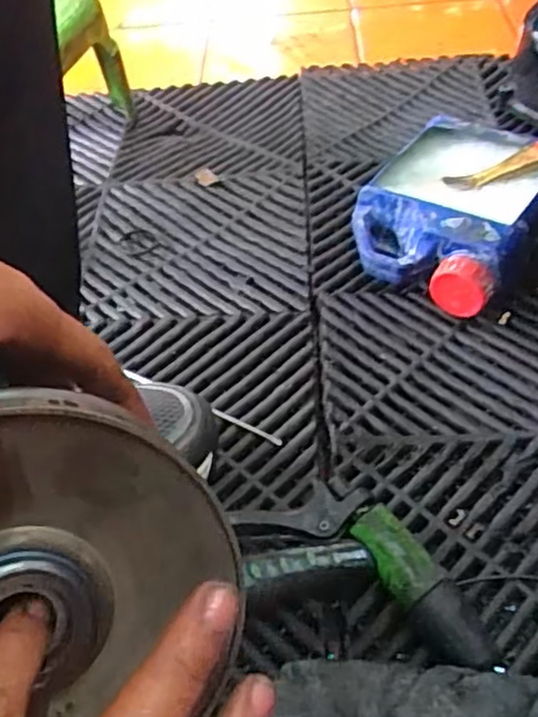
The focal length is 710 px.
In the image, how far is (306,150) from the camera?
71.6cm

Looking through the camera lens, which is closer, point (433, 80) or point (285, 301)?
point (285, 301)

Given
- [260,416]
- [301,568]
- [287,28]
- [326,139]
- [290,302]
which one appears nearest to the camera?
[301,568]

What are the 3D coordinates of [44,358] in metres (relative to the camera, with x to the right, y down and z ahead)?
(-0.074, 0.000, 0.232)

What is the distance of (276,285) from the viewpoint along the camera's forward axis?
59.9 centimetres

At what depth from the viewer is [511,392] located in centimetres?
50.1

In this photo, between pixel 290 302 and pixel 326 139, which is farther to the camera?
pixel 326 139

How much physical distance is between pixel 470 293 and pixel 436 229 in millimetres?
57

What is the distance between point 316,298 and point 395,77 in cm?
36.7

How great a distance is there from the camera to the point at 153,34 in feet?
3.298

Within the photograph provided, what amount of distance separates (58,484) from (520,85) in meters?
0.652

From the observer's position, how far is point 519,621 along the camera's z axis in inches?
15.66

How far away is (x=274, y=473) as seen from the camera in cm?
47.5

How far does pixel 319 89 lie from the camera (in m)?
0.783

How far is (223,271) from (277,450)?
0.657 feet

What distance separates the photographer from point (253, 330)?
566mm

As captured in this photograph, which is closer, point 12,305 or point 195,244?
point 12,305

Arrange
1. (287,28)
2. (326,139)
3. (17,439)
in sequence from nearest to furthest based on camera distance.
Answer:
(17,439)
(326,139)
(287,28)

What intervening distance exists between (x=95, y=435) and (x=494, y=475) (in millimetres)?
318

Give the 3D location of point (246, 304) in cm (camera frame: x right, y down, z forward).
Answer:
(-1.9, -4.5, 58.4)

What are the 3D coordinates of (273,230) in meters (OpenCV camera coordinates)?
(0.004, -0.119, 0.651)

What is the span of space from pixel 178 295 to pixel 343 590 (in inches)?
11.58

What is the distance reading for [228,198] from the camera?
2.266 ft
